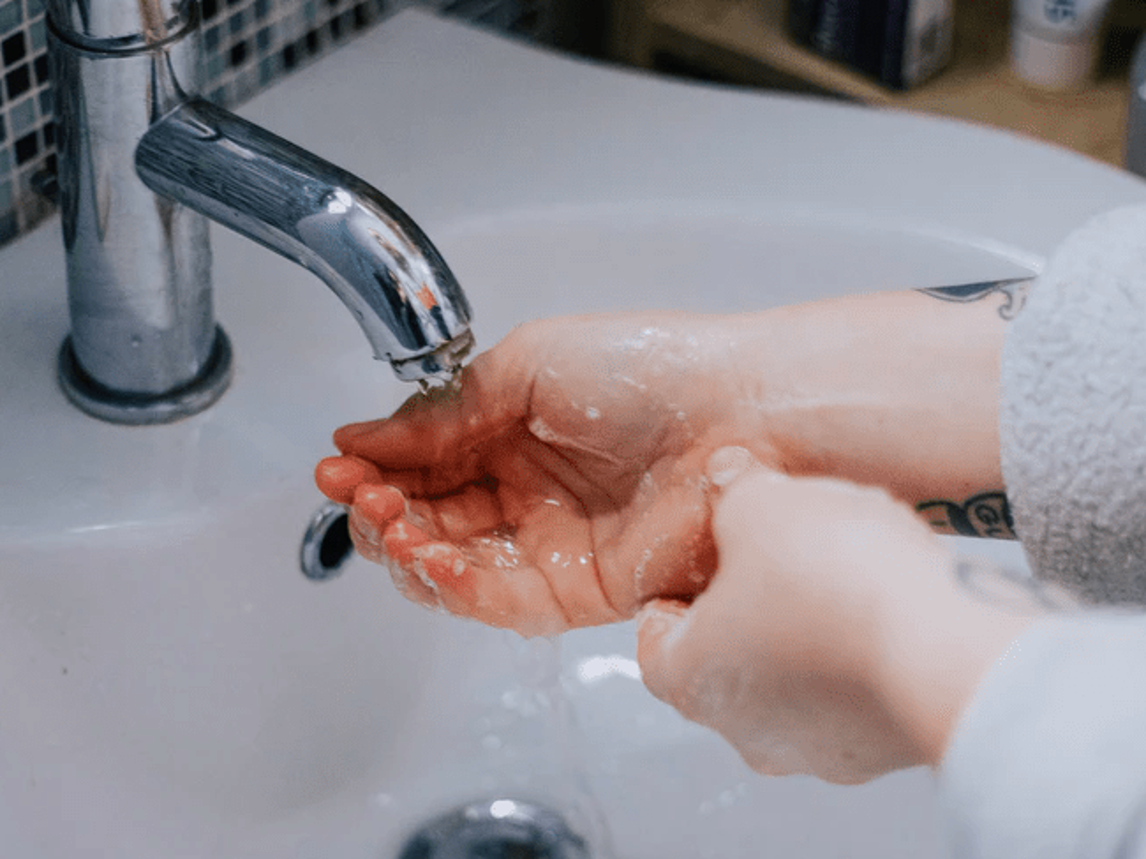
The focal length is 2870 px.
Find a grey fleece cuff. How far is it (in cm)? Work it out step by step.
Position in the image: (1125, 408)
Edges: (1111, 600), (1145, 203)
Apparent size = √((1145 − 1111)² + (600 − 203)²) = 398 px
Actual size ≈ 11.7 cm
Depth = focal length × actual size / apparent size = 2870 × 11.7 / 398 = 84.4 cm
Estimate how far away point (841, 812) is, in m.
1.030
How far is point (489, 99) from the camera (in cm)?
115.7
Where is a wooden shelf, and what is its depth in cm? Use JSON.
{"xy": [968, 85], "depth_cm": 124.1}
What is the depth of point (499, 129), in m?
1.139
